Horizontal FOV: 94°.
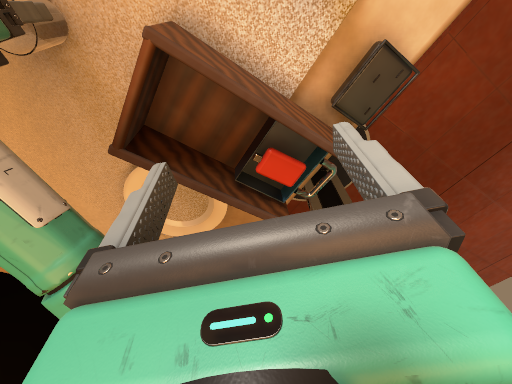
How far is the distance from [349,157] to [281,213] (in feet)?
1.360

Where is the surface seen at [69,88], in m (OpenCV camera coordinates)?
(-0.352, -0.195, 0.454)

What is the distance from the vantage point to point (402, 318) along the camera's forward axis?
4.9 cm

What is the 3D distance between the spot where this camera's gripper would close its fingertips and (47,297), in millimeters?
247

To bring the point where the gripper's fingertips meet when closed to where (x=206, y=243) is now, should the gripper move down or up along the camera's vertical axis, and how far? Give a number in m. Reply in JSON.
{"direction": "down", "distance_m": 0.041}

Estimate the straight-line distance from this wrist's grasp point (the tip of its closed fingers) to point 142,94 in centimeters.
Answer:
27.9

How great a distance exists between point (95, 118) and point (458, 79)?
172.4 centimetres

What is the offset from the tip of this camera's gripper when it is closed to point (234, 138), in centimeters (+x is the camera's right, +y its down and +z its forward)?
(-4.2, -9.2, 35.7)

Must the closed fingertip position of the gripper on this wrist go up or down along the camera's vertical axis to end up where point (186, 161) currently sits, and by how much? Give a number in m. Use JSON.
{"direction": "up", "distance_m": 0.037}

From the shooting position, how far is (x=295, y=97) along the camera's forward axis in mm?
491

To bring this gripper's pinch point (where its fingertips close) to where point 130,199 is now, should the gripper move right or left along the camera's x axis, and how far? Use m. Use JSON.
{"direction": "left", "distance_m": 0.065}

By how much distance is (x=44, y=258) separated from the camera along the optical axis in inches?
8.60

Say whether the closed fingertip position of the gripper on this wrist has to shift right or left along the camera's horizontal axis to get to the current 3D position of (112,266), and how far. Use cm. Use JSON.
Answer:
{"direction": "left", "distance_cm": 4.3}

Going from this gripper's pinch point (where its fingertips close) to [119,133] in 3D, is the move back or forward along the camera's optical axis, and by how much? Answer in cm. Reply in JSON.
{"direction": "forward", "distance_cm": 21.1}

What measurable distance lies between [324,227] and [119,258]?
6.8cm

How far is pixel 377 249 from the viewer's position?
2.47 inches

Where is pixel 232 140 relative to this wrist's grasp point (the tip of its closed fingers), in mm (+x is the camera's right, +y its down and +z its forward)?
(-47, -88, 360)

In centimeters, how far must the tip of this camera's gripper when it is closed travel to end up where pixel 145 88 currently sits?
28.2

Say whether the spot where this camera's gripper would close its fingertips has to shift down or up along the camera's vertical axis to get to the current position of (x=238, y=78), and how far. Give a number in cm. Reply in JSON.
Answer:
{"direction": "up", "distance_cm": 14.8}

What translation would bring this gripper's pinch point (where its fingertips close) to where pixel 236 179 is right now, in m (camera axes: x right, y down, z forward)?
(-0.037, -0.002, 0.342)
